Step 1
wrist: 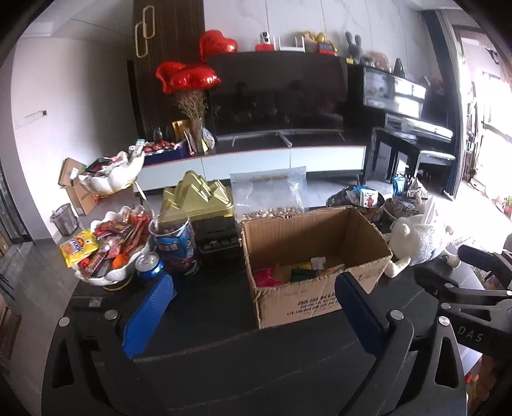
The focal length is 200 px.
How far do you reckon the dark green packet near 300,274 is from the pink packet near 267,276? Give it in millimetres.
Roughly 76 millimeters
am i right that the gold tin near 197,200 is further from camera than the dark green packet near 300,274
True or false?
True
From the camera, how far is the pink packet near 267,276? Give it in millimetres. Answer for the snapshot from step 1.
Roughly 381 millimeters
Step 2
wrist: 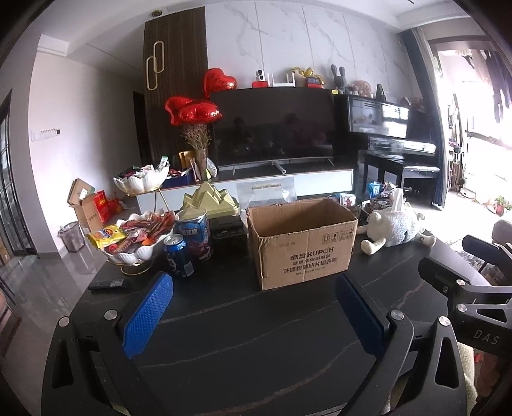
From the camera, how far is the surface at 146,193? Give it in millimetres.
Roughly 1494 millimeters
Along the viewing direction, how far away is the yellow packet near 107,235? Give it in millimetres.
Roughly 479 millimeters
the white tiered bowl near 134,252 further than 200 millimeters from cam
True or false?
True
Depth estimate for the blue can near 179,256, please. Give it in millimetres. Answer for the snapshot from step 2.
Roughly 461 millimeters
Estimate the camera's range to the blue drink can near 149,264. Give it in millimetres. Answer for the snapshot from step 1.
Roughly 337 millimeters
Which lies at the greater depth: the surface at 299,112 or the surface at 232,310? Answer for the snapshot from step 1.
The surface at 299,112
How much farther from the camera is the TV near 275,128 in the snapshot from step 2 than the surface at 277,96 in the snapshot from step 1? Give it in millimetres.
308 millimeters
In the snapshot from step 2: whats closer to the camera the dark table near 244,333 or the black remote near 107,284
The dark table
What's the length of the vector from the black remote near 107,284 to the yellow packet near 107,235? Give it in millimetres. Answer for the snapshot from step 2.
Roughly 149 millimeters
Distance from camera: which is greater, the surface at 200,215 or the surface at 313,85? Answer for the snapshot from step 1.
The surface at 313,85
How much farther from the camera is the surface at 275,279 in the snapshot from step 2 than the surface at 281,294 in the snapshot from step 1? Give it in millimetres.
175 millimeters
